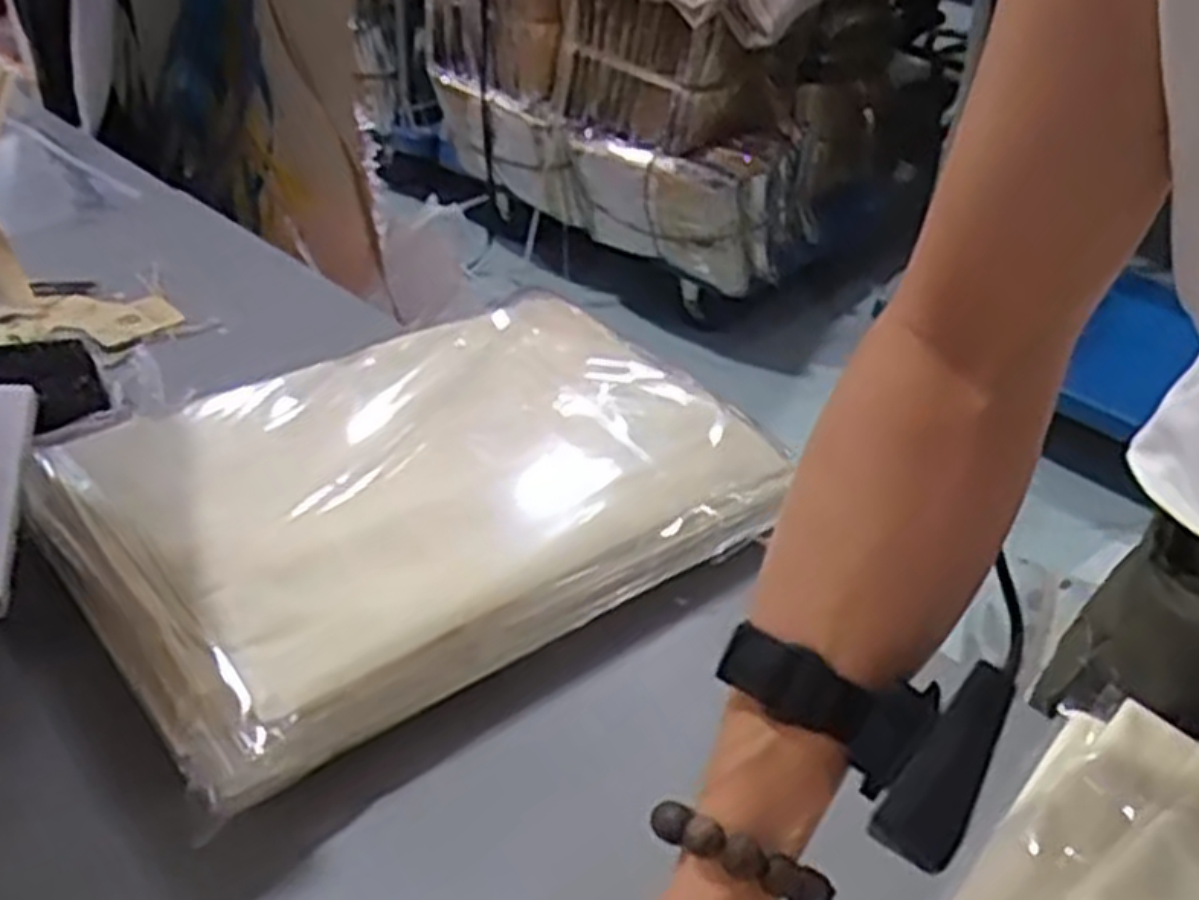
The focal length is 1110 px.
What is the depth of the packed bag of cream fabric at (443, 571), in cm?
66.0
